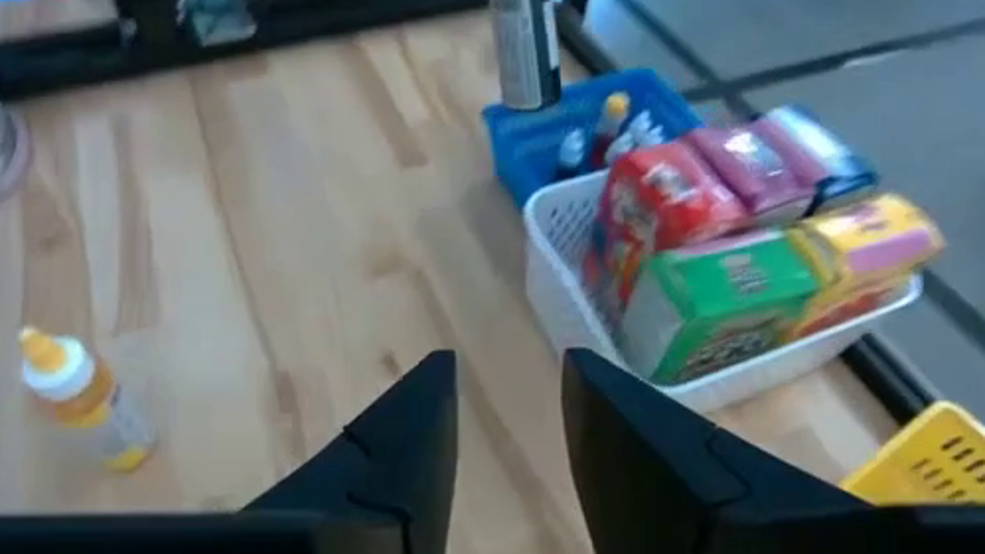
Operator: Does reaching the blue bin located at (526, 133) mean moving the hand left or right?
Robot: Right
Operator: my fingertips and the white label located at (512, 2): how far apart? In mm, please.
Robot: 282 mm
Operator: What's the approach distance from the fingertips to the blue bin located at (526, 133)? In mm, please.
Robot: 414 mm
